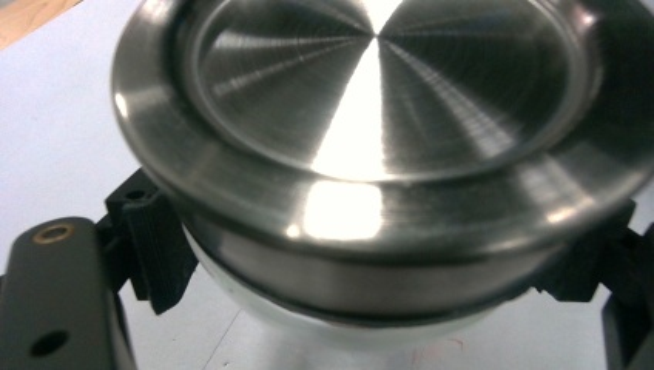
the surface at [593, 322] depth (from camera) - 17.3 cm
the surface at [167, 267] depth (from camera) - 7.9 cm
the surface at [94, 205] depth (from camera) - 20.8 cm
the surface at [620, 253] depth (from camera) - 6.9 cm
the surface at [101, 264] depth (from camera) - 6.2 cm
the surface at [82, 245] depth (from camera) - 6.5 cm
